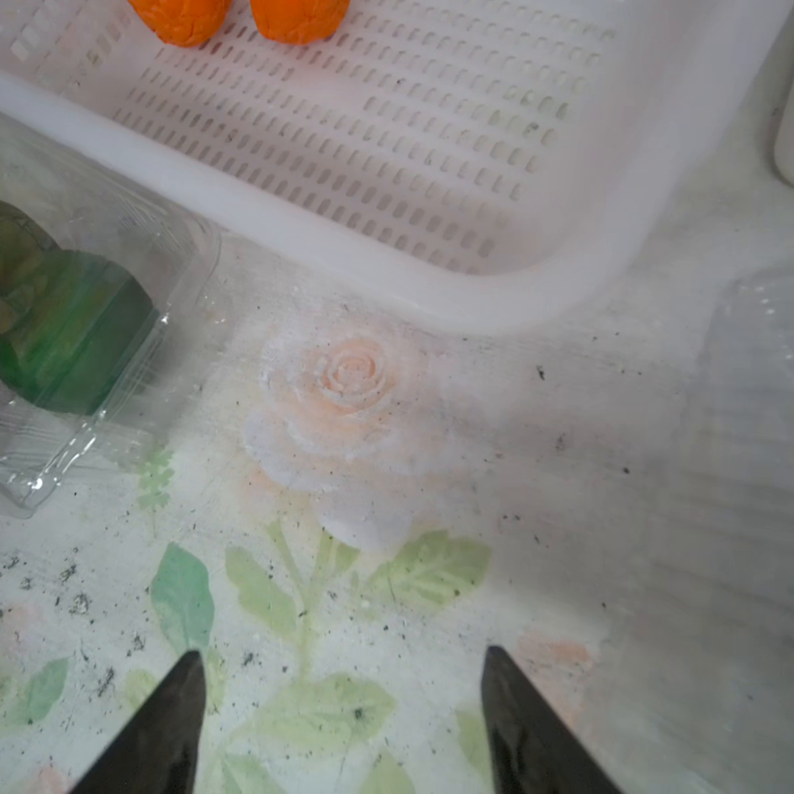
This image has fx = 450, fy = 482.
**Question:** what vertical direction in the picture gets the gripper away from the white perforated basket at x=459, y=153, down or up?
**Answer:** Down

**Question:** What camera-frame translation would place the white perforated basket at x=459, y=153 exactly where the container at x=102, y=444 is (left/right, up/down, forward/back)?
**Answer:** Left 189 millimeters, down 143 millimeters, forward 2 millimeters

